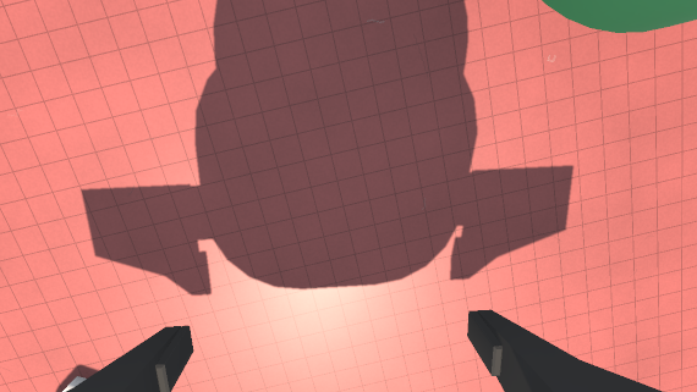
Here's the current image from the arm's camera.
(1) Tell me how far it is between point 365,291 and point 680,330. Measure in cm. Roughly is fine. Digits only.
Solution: 12
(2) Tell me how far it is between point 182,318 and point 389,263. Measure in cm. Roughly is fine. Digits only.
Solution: 7
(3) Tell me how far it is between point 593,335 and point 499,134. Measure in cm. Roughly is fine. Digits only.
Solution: 8
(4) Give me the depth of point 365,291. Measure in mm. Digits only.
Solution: 112
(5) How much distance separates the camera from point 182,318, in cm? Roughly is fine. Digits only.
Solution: 11
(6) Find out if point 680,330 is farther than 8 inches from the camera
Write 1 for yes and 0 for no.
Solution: 0
